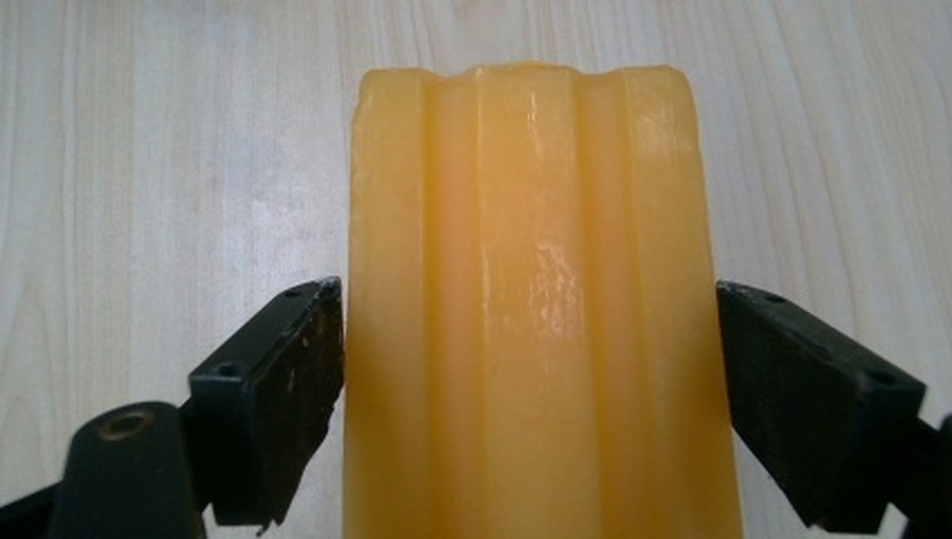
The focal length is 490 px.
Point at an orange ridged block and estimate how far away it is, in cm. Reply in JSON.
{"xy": [537, 421], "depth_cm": 7.4}
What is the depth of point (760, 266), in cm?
18.3
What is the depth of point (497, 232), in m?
0.079
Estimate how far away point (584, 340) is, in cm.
7.7
